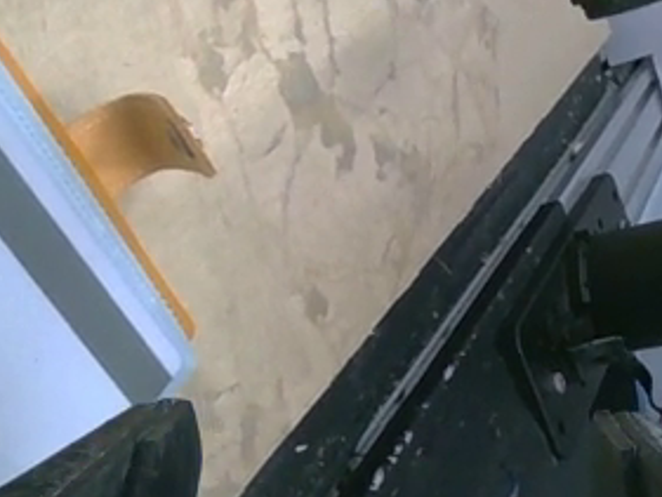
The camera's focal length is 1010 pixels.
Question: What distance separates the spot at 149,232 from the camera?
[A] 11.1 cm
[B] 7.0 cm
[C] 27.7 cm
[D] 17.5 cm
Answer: C

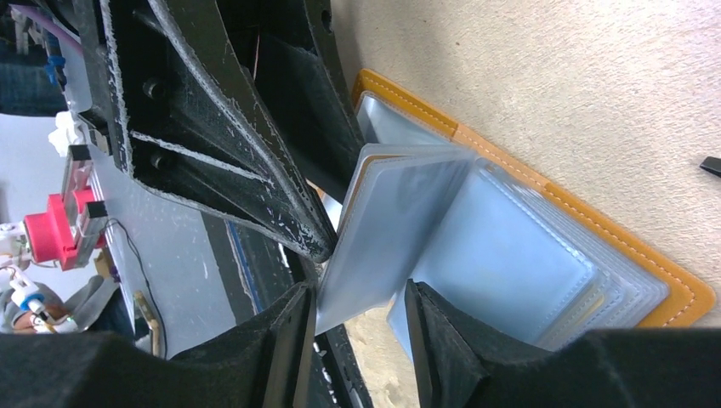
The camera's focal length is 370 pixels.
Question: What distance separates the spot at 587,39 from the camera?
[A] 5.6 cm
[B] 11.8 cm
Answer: B

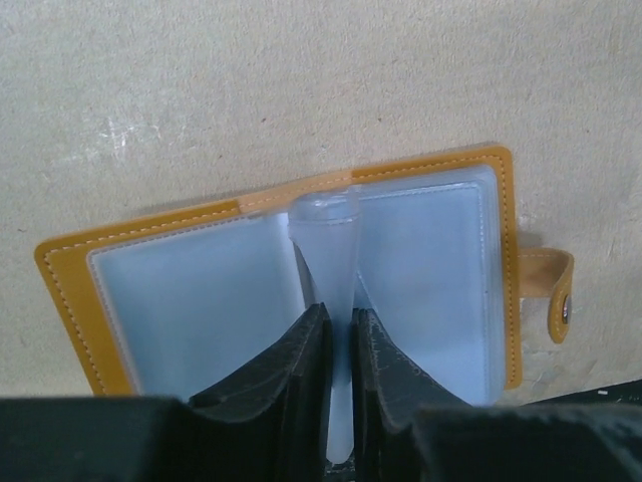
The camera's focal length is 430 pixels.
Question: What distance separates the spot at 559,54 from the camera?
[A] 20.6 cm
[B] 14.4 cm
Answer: B

